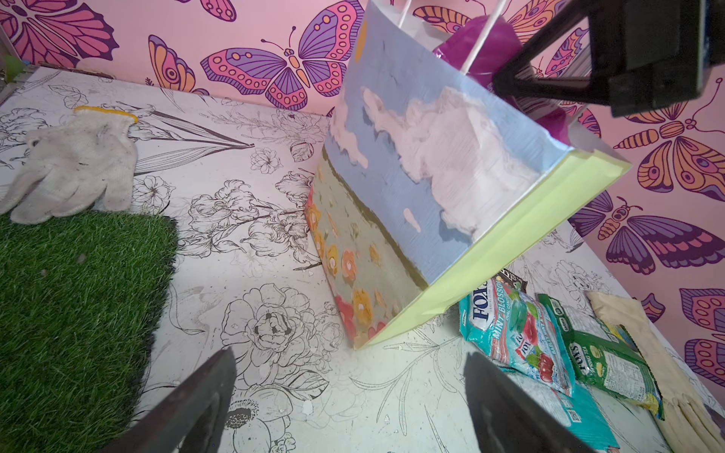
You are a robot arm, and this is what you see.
Query: vertical gripper-frame offset to the bag at x=444, y=184?
Result: The bag at x=444, y=184 is 0.033 m up.
Query: Operator question: is the bag at x=444, y=184 to the gripper's left in this view? Answer yes or no.
Result: no
Query: The bag at x=444, y=184 is how far from the camera?
Result: Close to 0.167 m.
